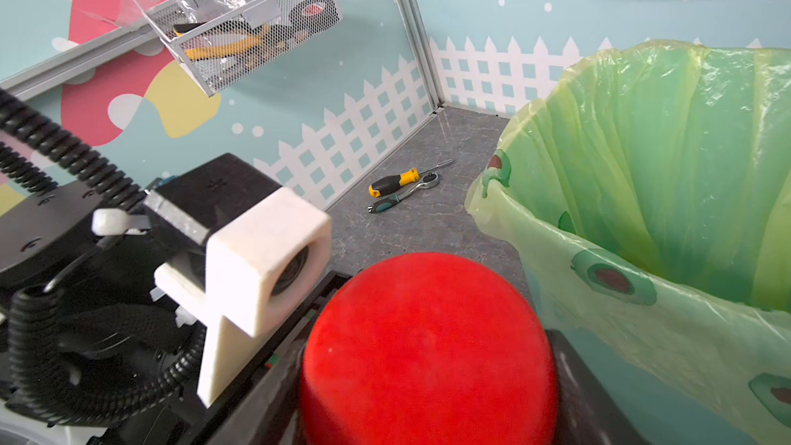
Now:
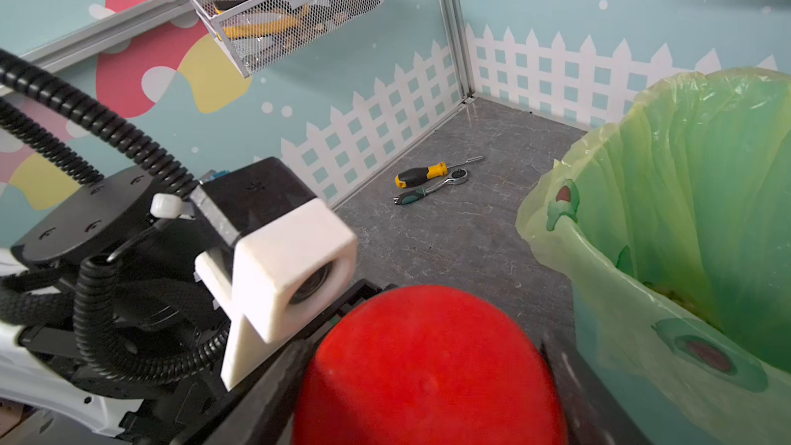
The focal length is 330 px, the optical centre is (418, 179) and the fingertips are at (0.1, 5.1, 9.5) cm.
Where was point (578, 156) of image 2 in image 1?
[510, 130]
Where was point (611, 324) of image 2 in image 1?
[547, 278]
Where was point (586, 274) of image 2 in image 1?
[519, 233]
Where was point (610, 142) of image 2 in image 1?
[537, 115]
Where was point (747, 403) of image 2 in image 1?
[651, 321]
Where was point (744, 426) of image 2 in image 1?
[657, 347]
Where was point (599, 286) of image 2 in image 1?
[529, 242]
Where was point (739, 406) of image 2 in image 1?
[648, 327]
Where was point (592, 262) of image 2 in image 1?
[518, 218]
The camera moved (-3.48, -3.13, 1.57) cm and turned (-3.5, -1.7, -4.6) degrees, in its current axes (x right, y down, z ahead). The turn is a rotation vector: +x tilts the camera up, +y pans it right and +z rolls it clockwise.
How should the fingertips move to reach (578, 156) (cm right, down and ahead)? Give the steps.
Match in image 1: (510, 130)
Lens distortion: small
Without the rotation = (510, 130) rotated by (3.5, 1.7, 4.6) degrees = (526, 117)
Shift in x = 526 − 578 = -52 px
Pixels from centre = 526 − 418 = 108 px
Depth = (focal length × move right − pixels from centre × move ahead) / shift = (330 × (-3.48) − 108 × 1.57) / (-52) = (-1148.4 − 169.56) / (-52) = -1317.96 / (-52) = 25.3 cm
Right of the camera ≈ 12.3 cm
Down from the camera ≈ -1.6 cm
Offset = (right, down, depth) − fingertips = (12.3, -1.6, 25.3) − (0.1, 5.1, 9.5) = (12.2, -6.7, 15.8) cm
Would the fingertips close on that exact spot? no
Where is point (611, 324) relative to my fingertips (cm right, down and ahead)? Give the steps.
Match in image 1: (547, 278)
Lens distortion: small
Without the rotation = (547, 278) rotated by (3.5, 1.7, 4.6) degrees = (549, 268)
Shift in x = 549 − 611 = -62 px
Pixels from centre = 549 − 418 = 131 px
Depth = (focal length × move right − pixels from centre × move ahead) / shift = (330 × (-3.48) − 131 × 1.57) / (-62) = (-1148.4 − 205.67) / (-62) = -1354.07 / (-62) = 21.8 cm
Right of the camera ≈ 12.7 cm
Down from the camera ≈ 9.0 cm
Offset = (right, down, depth) − fingertips = (12.7, 9.0, 21.8) − (0.1, 5.1, 9.5) = (12.6, 3.9, 12.3) cm
Would the fingertips close on that exact spot? no
